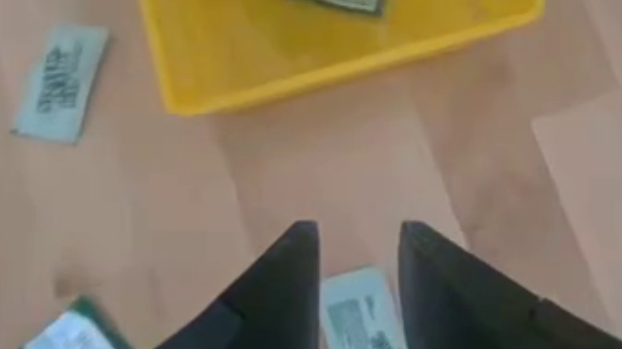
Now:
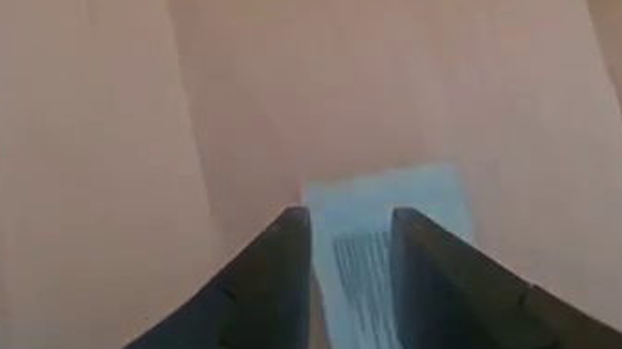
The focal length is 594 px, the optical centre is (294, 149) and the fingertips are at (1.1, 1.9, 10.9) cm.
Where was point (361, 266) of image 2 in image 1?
[349, 325]
